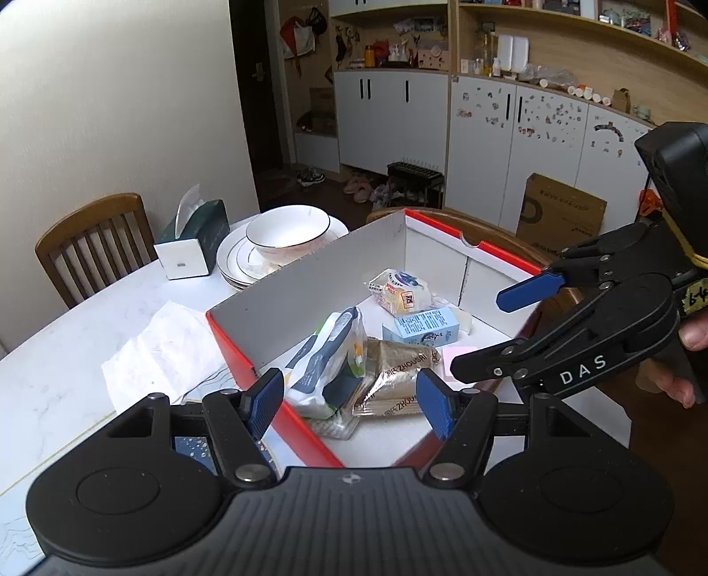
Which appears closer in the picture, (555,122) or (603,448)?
(603,448)

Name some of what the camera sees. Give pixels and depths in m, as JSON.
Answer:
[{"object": "white bowl", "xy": [288, 230], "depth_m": 0.478}, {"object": "light blue carton", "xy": [421, 328], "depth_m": 0.361}, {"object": "blueberry label", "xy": [398, 290], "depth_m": 0.384}, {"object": "green tissue box", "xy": [195, 239], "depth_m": 0.468}, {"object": "red-edged cardboard box", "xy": [310, 283], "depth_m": 0.365}, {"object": "gold foil packet", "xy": [398, 377], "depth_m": 0.298}]

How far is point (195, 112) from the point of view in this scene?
1.004m

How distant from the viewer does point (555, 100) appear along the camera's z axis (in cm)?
123.2

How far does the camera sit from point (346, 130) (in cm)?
237.0

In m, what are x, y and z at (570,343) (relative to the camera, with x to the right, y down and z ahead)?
(0.095, 0.021, 0.120)

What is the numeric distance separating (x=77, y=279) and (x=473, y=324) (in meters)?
1.268

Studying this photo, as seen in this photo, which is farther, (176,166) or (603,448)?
(176,166)

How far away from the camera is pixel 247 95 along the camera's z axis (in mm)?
2489

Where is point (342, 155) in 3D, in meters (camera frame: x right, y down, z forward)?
(-0.069, -1.143, 2.552)

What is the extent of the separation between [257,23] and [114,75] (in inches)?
87.15

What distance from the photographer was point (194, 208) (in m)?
0.534

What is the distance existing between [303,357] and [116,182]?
1104 mm

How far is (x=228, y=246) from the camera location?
48.5 centimetres

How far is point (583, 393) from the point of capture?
0.307 meters

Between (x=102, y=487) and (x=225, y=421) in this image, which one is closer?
(x=102, y=487)

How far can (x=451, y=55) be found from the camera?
1519 millimetres

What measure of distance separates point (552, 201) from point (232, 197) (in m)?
1.539
